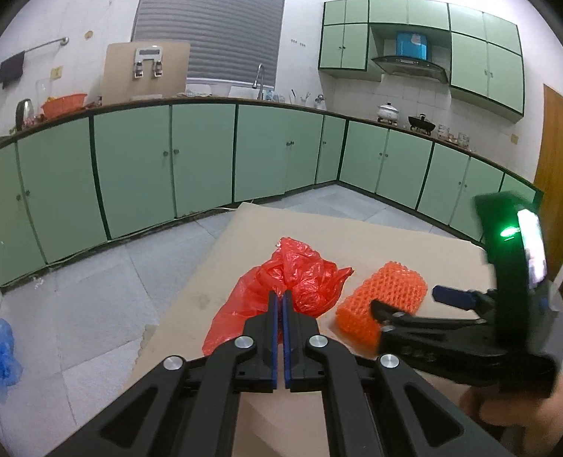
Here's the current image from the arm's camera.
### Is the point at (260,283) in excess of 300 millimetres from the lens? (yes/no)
no

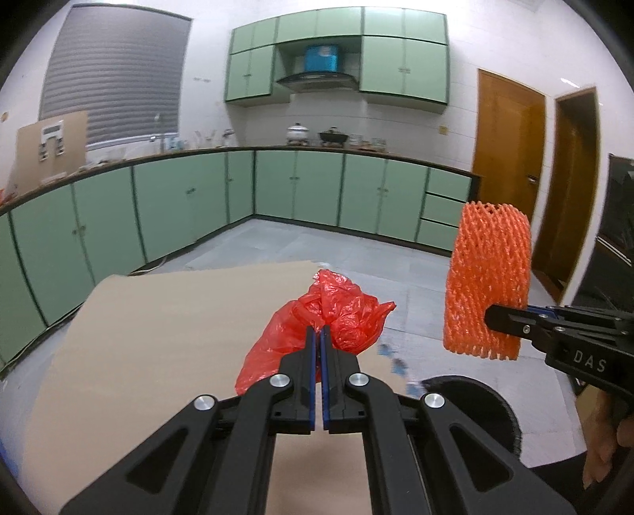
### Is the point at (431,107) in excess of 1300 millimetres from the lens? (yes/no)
yes

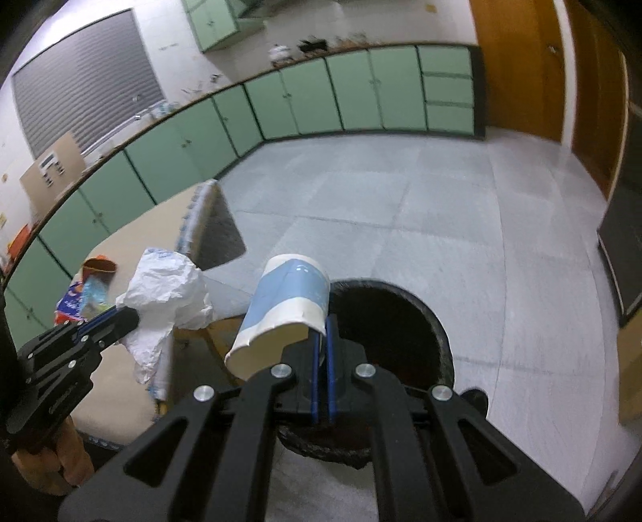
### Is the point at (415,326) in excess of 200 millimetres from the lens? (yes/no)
yes

